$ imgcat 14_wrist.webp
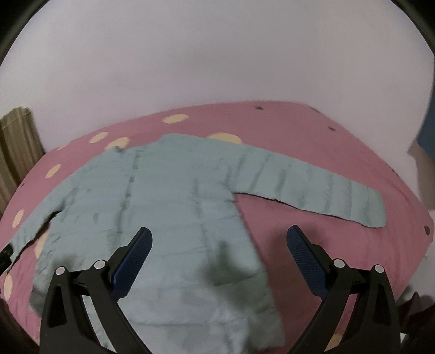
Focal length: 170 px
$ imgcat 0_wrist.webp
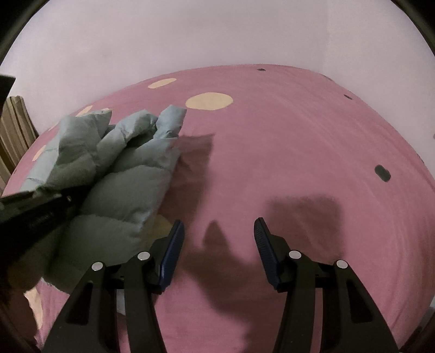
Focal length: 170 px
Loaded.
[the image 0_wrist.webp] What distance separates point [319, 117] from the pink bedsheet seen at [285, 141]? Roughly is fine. Around 137 millimeters.
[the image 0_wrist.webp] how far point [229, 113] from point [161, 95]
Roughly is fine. Somewhere around 237 millimeters.
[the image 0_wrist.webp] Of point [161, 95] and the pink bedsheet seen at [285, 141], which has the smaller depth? The pink bedsheet seen at [285, 141], by the look of it.
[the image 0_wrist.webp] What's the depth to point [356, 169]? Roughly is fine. It's about 195 millimeters away.
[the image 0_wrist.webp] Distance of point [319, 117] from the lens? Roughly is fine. Somewhere near 288 millimeters.
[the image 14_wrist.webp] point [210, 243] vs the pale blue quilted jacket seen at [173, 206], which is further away That would be the pale blue quilted jacket seen at [173, 206].
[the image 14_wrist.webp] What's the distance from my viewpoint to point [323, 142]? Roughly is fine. That's 491 millimeters.
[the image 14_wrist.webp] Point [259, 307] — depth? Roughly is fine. Looks like 160 millimeters.
